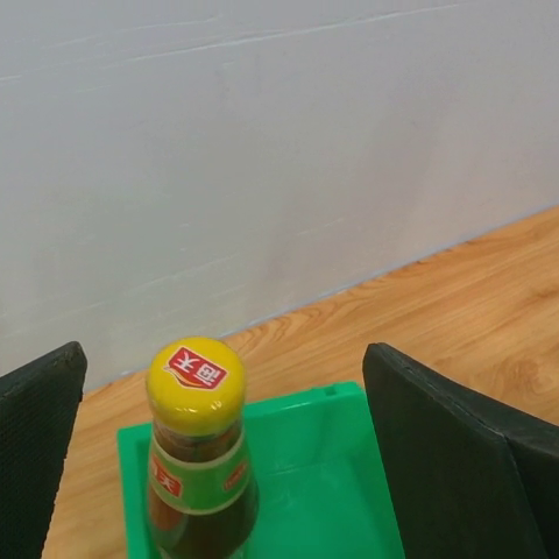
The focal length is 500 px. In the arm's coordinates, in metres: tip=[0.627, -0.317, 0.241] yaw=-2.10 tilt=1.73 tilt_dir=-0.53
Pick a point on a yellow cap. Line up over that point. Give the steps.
Yellow cap: pixel (193, 381)
Where the gripper would land: (223, 384)
Gap right in the image ≈ -0.009 m
Gap up in the image ≈ 0.000 m
Image right, in the arm's axes = (cos(yaw), sin(yaw)) = (cos(-2.10), sin(-2.10)) = (-0.505, -0.863)
Image up, in the arm's axes = (-sin(yaw), cos(yaw)) = (0.863, -0.505)
Move = gap right * image right + gap up * image up = -0.009 * (-0.505, -0.863) + 0.000 * (0.863, -0.505) = (0.005, 0.008) m
Target = tip + move = (0.627, -0.317) + (0.005, 0.008) = (0.632, -0.309) m
Distance to move = sqrt(0.005^2 + 0.008^2) = 0.009 m
Lined up before the move (within 0.02 m)? 0.009 < 0.02, so yes
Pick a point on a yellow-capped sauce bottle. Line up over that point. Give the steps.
Yellow-capped sauce bottle: pixel (200, 480)
Where the gripper would land: (223, 384)
Gap right in the image ≈ -0.009 m
Gap up in the image ≈ -0.011 m
Image right, in the arm's axes = (cos(yaw), sin(yaw)) = (cos(-2.10), sin(-2.10)) = (-0.505, -0.863)
Image up, in the arm's axes = (-sin(yaw), cos(yaw)) = (0.863, -0.505)
Move = gap right * image right + gap up * image up = -0.009 * (-0.505, -0.863) + (-0.011) * (0.863, -0.505) = (-0.005, 0.013) m
Target = tip + move = (0.627, -0.317) + (-0.005, 0.013) = (0.622, -0.304) m
Distance to move = sqrt((-0.005)^2 + 0.013^2) = 0.014 m
Lined up before the move (within 0.02 m)? 0.014 < 0.02, so yes
